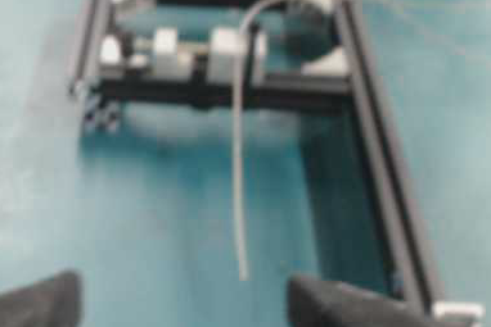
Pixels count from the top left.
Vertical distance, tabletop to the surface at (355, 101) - 32 millimeters
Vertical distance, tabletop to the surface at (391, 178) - 29 millimeters
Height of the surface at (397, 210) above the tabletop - 29 millimeters
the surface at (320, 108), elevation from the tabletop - 22 millimeters
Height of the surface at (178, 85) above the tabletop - 34 millimeters
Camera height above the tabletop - 300 millimeters
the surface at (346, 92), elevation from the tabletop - 33 millimeters
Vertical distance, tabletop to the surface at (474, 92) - 0 millimeters
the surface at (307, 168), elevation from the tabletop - 0 millimeters
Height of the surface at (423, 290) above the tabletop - 35 millimeters
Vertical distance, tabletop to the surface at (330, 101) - 26 millimeters
